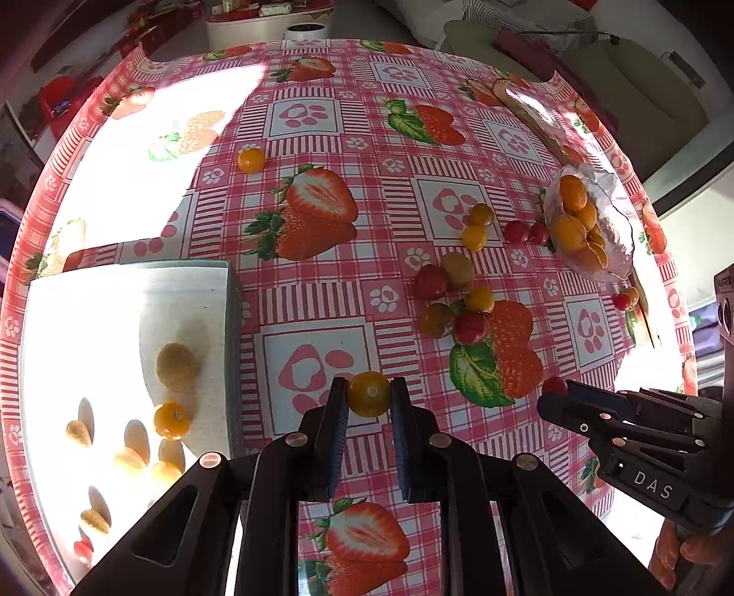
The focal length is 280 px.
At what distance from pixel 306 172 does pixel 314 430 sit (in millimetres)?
193

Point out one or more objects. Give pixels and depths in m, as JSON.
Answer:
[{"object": "yellow-orange cherry tomato", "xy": [368, 393], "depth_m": 0.116}, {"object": "white tray", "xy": [138, 303], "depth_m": 0.149}, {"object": "tablecloth", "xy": [321, 294], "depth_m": 0.178}]

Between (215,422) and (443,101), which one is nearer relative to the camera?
(215,422)

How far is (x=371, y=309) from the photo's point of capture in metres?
0.18

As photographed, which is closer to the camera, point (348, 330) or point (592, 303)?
point (348, 330)

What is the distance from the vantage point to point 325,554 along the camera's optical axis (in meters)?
0.13

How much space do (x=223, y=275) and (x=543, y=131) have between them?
1.453 feet

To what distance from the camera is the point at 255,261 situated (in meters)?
0.18

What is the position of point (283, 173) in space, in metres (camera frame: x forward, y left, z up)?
(0.201, 0.069, 0.112)

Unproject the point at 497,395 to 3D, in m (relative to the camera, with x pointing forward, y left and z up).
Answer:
(0.181, -0.091, -0.059)

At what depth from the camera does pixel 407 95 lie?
26.2 centimetres

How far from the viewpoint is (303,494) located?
0.07 metres

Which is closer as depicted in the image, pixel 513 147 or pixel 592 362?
pixel 592 362

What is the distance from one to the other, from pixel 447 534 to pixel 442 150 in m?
0.29

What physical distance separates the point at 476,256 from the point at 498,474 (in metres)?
0.18

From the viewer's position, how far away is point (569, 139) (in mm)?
321

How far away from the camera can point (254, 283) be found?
6.88 inches

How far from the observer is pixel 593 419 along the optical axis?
0.10 metres
